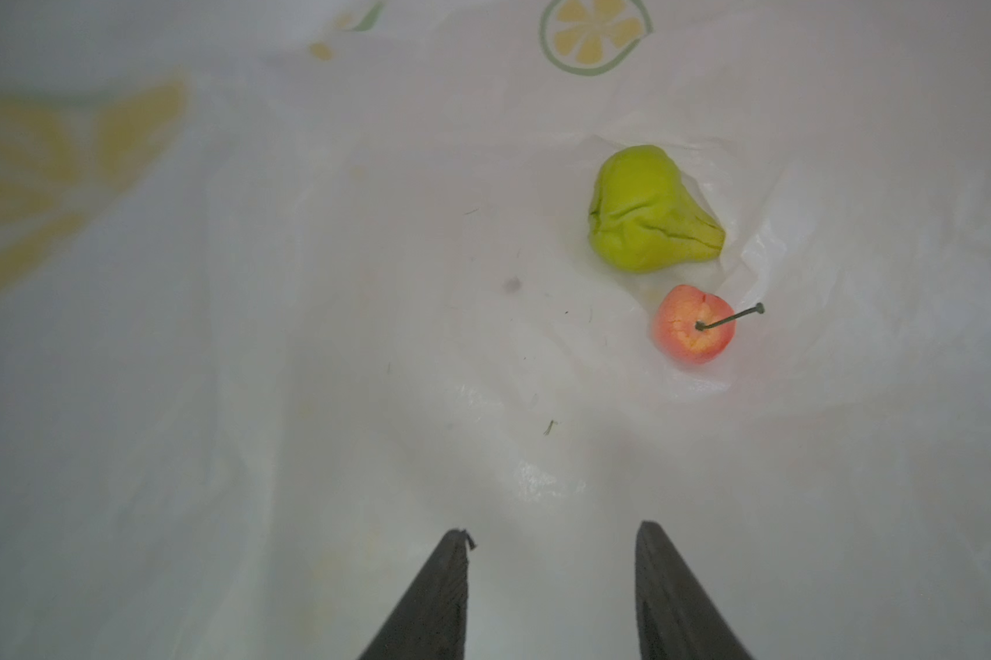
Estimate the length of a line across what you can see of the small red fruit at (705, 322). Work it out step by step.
True span ≈ 3.7 cm
Edge pixels: (695, 363), (713, 294)
Span in pixels = sqrt((713 - 695)^2 + (363 - 294)^2) = 71 px
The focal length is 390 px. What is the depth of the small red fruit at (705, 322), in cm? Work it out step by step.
Depth = focal length * true span / span in pixels = 390 * 3.7 / 71 = 20.3 cm
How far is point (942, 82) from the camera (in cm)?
29.1
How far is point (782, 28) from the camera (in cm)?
32.7
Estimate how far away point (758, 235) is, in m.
0.260
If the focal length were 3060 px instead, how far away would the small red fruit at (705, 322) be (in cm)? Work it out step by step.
Depth = focal length * true span / span in pixels = 3060 * 3.7 / 71 = 159.5 cm
